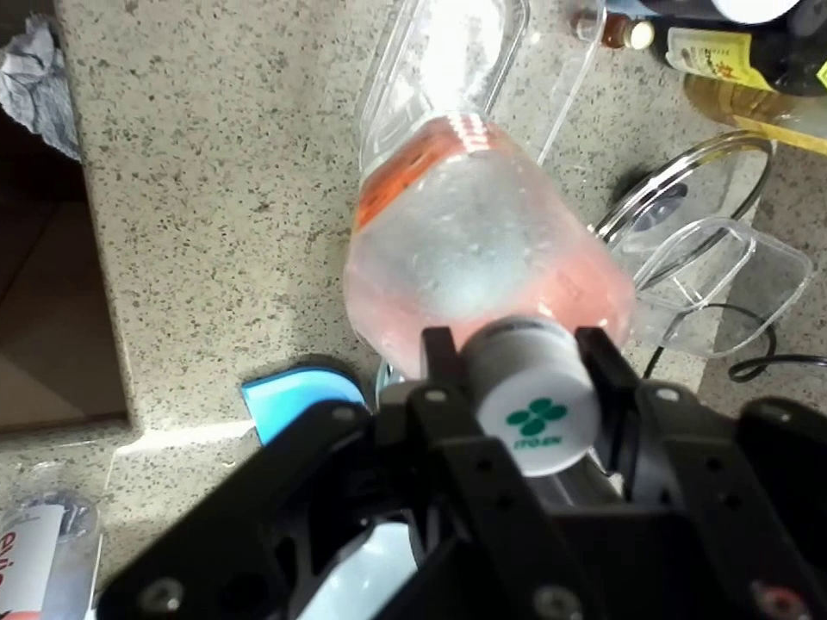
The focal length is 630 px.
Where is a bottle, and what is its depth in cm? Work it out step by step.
Location: (475, 252)
Endpoints: (387, 360), (560, 196)
Size in the image = √((560 − 387)² + (360 − 196)²) = 238 px
Real size ≈ 7.4 cm
Distance = focal length × real size ÷ size in the image = 630 × 7.4 ÷ 238 = 19.6 cm
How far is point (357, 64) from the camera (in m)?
0.47
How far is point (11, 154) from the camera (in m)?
1.18
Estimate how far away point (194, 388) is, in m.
0.55
